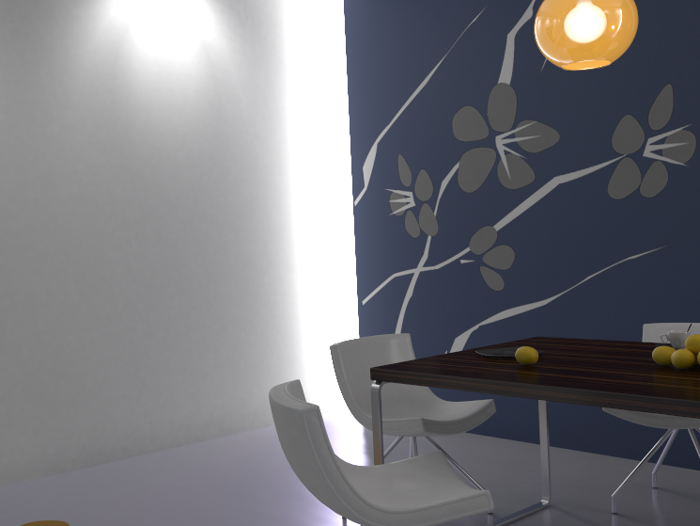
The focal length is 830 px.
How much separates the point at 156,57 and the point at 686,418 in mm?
3732

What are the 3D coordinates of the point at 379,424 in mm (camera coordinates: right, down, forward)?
(108, 603, 3118)

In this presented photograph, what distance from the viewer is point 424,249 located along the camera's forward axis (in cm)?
565

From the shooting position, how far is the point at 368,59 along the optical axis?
592 centimetres

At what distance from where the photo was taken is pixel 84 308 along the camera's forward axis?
491 centimetres

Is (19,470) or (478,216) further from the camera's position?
(478,216)

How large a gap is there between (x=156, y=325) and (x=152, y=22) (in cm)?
194

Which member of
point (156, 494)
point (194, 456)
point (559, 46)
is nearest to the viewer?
point (559, 46)

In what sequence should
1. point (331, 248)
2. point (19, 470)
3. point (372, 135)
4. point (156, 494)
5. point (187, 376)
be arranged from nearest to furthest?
point (156, 494) < point (19, 470) < point (187, 376) < point (372, 135) < point (331, 248)

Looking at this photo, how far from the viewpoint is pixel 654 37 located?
4470mm

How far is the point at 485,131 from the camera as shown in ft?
17.2

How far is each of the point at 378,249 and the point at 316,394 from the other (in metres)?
1.20

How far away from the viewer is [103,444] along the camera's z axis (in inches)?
196

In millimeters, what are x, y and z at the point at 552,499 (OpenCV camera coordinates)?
(957, 1120, 4008)

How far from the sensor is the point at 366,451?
5.07m

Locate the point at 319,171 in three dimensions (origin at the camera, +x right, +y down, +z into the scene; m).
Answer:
(-0.23, -0.69, 6.29)

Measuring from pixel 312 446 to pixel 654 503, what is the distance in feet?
7.37

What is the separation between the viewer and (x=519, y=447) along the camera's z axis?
16.5ft

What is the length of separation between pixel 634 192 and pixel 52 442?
3.56 meters

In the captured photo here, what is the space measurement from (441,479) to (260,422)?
3.29m

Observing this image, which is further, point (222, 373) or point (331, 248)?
point (331, 248)

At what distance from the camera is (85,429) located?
490cm
